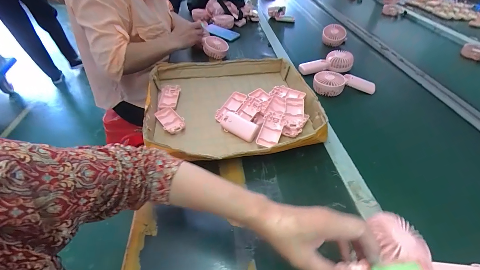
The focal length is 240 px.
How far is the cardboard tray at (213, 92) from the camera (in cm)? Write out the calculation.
Edges: (142, 129), (328, 120)
True size ≈ 47.5 cm
Size in pixels = √((328 - 142)² + (129 - 120)²) = 186 px
Depth = focal length · true size / size in pixels = 240 · 47.5 / 186 = 61.3 cm
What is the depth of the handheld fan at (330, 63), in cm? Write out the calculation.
Edges: (298, 65), (353, 61)
True size ≈ 19.0 cm
Size in pixels = √((353 - 298)² + (65 - 61)²) = 55 px
Depth = focal length · true size / size in pixels = 240 · 19.0 / 55 = 82.9 cm
